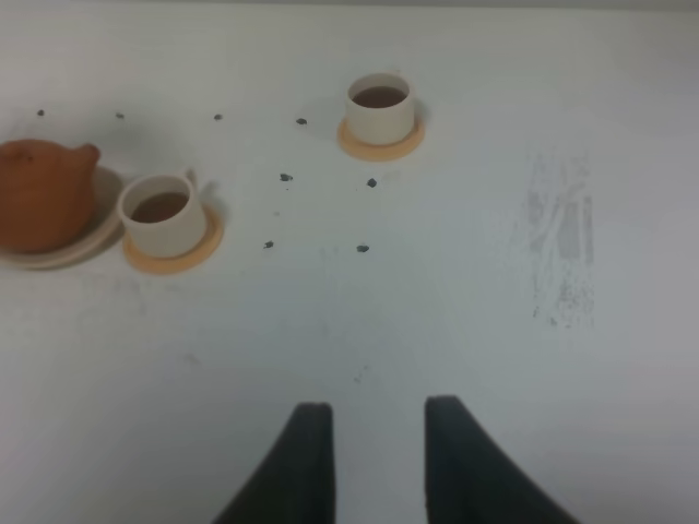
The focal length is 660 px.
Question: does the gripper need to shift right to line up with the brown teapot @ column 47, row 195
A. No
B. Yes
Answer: A

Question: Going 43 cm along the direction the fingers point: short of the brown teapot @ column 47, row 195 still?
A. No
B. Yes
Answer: A

